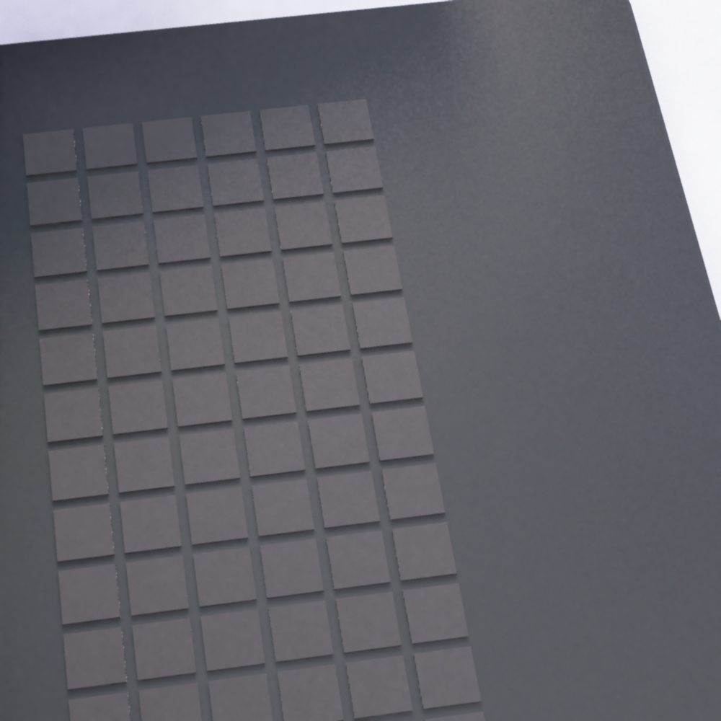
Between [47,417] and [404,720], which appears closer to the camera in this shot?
[404,720]

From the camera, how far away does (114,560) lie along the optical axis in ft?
1.751

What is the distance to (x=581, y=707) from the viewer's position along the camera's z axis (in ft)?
1.696

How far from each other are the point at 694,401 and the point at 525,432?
0.052 metres

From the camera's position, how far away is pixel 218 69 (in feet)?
2.034

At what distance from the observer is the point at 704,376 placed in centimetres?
56.9

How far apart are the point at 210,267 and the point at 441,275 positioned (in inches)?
2.81

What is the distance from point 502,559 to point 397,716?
2.20 inches

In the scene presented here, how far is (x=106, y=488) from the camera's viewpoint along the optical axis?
0.544 meters

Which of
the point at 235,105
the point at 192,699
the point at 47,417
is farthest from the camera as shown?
the point at 235,105

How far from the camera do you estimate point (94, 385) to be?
1.840 ft

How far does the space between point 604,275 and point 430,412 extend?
7.3cm

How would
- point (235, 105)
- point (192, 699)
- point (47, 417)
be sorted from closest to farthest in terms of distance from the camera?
point (192, 699), point (47, 417), point (235, 105)

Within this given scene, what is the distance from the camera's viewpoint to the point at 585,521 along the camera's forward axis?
1.786ft

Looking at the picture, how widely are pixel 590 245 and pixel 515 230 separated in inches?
0.95

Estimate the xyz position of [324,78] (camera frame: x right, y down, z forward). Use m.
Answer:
(-0.012, -0.093, 0.620)

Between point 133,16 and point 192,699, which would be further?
point 133,16

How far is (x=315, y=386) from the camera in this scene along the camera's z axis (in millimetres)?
562

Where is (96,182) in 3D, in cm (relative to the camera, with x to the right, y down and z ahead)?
(-8.3, -5.6, 59.5)

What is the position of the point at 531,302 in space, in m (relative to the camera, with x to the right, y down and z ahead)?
(0.052, -0.018, 0.580)

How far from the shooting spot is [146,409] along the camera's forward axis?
556mm

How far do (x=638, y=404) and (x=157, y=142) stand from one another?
0.174 m

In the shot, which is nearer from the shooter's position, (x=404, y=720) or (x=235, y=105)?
(x=404, y=720)
